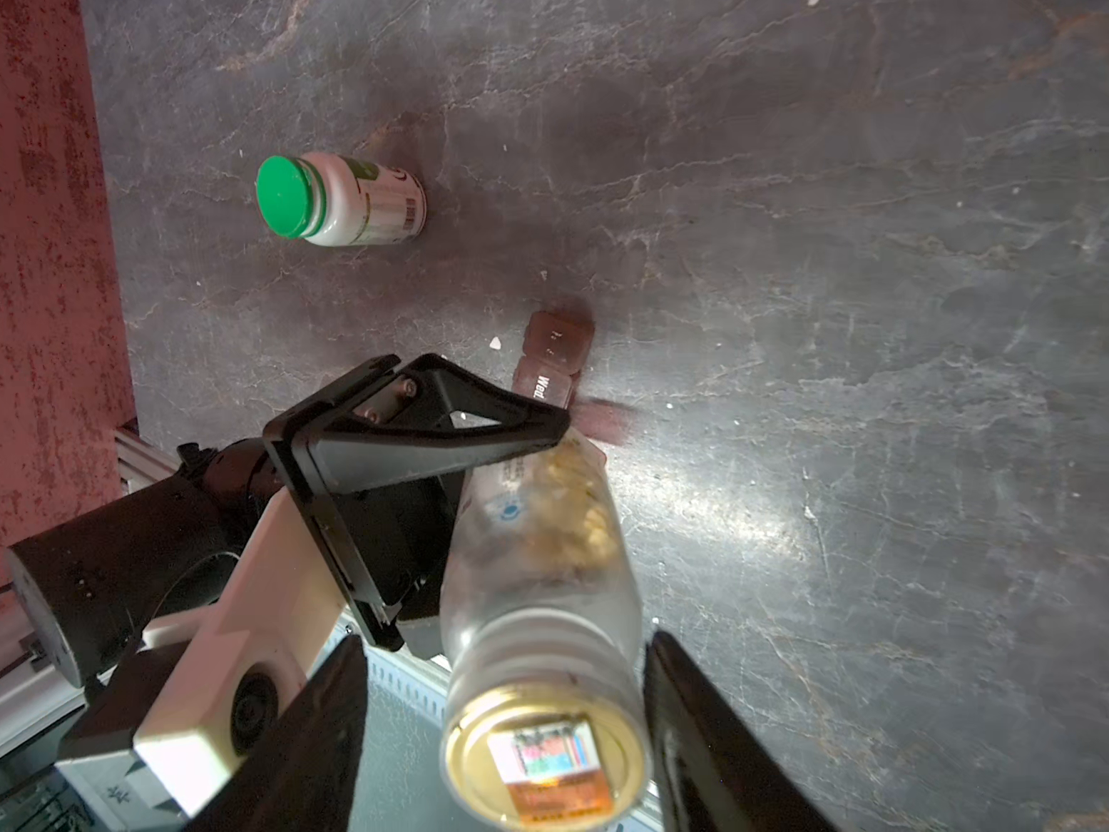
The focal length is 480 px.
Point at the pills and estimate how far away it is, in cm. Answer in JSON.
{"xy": [578, 495], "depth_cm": 13.4}
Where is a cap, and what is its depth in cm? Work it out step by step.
Position in the image: (543, 751)
Endpoints: (442, 757), (645, 757)
Span in pixels = 645 − 442 = 203 px
Real span ≈ 3.7 cm
Depth = focal length × real span / span in pixels = 480 × 3.7 / 203 = 8.7 cm
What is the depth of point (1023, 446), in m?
0.228
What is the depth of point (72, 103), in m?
0.548
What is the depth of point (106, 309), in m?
0.623
